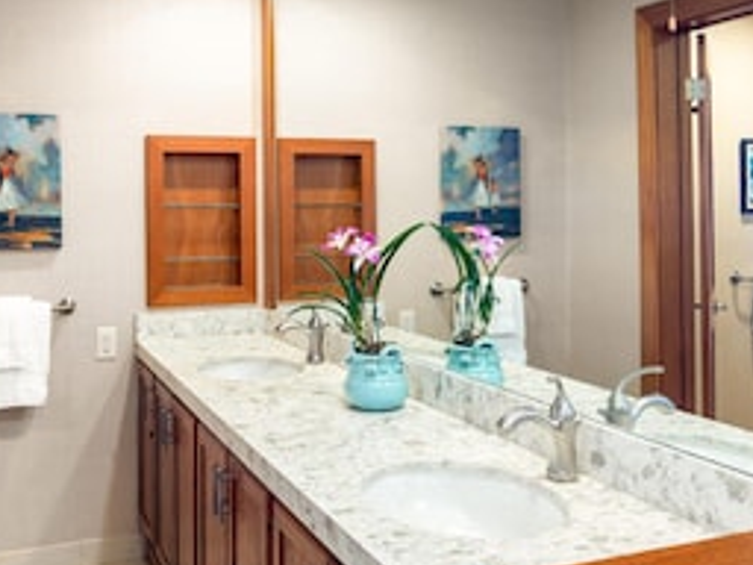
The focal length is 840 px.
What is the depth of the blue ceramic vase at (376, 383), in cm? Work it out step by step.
Opposite edges: (385, 346), (385, 413)
Real size ≈ 18.0 cm
Size in pixels = 413 - 346 = 67 px
Depth = focal length · real size / size in pixels = 840 · 18.0 / 67 = 225.7 cm
